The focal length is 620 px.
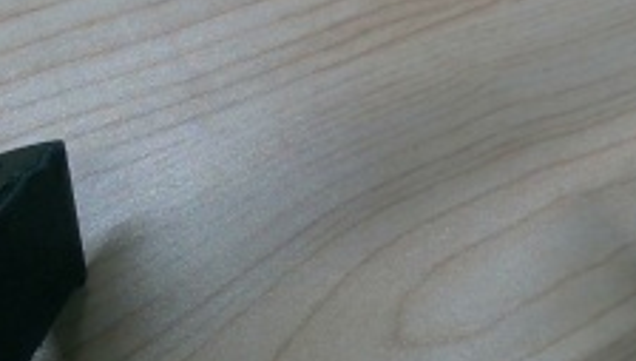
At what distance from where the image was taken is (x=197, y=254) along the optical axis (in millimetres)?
100

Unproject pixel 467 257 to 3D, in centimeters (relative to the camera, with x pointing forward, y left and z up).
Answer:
(10.0, -2.4, -1.2)

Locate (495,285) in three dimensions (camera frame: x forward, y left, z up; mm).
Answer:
(98, -28, -17)

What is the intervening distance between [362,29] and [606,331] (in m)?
0.067

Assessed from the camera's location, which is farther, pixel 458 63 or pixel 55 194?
pixel 458 63

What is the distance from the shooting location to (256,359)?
9.3cm

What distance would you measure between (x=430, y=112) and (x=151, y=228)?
5.2 centimetres

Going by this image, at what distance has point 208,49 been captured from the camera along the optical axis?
11.5 centimetres

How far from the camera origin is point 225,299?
97 millimetres

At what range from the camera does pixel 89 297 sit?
9.7 cm

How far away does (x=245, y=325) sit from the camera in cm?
9.5

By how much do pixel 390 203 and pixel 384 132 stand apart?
0.044 ft

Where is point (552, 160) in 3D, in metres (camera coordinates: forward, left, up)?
(0.107, -0.041, 0.003)

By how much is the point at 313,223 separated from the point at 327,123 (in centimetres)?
1.9

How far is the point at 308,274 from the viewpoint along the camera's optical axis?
9.8cm

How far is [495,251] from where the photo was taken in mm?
100

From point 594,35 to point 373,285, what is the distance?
0.066m

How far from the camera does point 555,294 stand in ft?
0.320

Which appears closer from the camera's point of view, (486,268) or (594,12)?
(486,268)

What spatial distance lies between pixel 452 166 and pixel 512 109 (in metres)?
0.016
